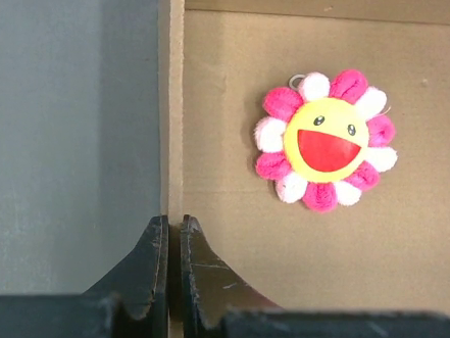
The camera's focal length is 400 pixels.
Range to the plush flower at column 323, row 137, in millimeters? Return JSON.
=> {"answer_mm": 182}
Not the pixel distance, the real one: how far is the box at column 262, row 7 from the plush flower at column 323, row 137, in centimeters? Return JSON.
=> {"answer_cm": 7.0}
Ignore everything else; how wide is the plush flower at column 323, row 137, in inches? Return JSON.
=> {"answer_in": 2.7}
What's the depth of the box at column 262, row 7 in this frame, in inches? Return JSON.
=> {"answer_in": 7.6}
